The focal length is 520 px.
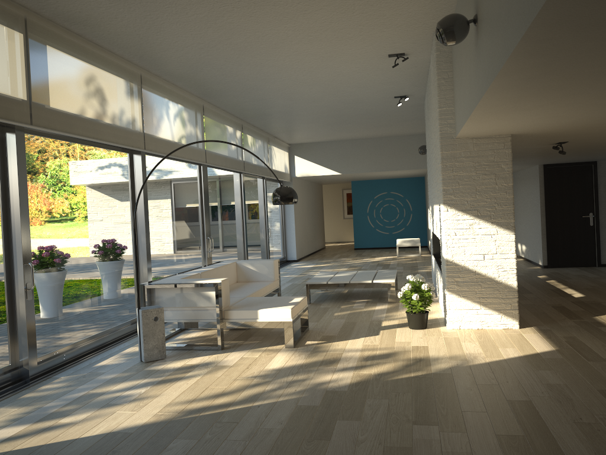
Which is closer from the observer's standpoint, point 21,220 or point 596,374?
point 596,374

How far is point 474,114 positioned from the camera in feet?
13.1

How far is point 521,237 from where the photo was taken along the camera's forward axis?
11.7 m

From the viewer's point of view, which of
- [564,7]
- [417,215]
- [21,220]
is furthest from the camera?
[417,215]

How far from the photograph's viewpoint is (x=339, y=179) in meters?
15.4

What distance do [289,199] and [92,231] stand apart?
2.03 m

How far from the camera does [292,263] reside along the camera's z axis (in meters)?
13.3

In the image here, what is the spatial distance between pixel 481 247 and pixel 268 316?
2253mm

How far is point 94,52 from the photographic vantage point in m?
5.21

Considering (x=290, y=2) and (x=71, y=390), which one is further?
(x=290, y=2)

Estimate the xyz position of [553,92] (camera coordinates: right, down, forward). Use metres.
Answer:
(1.59, -0.81, 3.32)

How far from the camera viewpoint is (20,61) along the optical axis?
165 inches

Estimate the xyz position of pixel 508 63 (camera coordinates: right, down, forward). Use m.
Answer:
(1.01, -0.77, 2.57)

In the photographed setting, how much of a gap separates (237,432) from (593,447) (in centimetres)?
192

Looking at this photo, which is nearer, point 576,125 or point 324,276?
point 576,125

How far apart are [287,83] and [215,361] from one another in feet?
13.3

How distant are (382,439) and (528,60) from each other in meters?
2.12

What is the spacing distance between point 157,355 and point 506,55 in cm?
378

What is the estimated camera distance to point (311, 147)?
44.2ft

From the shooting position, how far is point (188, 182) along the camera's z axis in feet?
24.5

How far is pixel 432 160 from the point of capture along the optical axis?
272 inches

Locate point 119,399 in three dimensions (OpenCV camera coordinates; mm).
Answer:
(-1319, 1282, 3779)

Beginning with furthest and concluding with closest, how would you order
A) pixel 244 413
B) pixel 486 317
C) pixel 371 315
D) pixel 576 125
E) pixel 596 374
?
pixel 371 315 → pixel 486 317 → pixel 576 125 → pixel 596 374 → pixel 244 413
